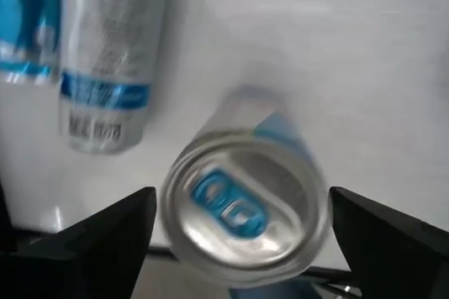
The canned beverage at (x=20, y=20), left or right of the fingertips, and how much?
12.0 centimetres left
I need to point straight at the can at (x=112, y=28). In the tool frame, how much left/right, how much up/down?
6.6 centimetres left, 6.7 centimetres up
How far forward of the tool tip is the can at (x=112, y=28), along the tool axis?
6.3 centimetres
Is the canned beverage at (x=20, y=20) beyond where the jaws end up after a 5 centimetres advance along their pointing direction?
yes
